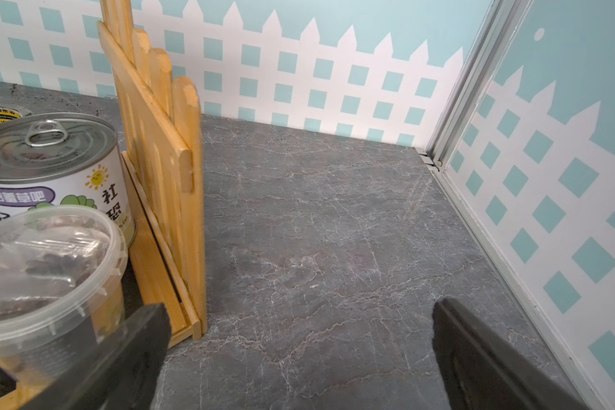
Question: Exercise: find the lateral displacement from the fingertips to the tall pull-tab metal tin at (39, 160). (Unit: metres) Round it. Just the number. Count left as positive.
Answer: 0.15

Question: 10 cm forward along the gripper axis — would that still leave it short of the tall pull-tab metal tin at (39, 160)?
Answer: no

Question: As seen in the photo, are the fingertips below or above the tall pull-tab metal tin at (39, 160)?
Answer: below

